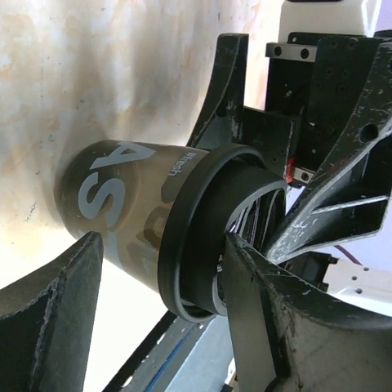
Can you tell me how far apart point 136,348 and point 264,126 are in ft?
0.899

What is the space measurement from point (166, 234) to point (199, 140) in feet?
0.359

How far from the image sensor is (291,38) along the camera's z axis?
0.751 feet

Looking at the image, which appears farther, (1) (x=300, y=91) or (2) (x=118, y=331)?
(2) (x=118, y=331)

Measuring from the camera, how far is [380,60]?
17.6 centimetres

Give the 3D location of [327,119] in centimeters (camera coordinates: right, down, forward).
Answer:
(7.8, -4.6, 22.1)

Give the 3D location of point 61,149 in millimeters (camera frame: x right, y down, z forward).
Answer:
(-75, -26, 189)

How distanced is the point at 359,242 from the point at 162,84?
0.718 m

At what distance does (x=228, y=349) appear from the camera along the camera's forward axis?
80.0cm

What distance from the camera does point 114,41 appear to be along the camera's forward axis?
7.85 inches

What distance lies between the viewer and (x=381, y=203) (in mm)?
202

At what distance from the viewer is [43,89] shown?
0.545 feet

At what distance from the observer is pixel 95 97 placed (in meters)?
0.199

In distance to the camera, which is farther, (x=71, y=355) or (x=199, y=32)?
(x=199, y=32)

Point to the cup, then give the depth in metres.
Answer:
(127, 204), 0.160 metres

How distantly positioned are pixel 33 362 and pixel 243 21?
1.141 feet

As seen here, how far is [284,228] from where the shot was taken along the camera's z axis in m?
0.178

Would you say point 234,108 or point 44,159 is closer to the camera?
point 44,159
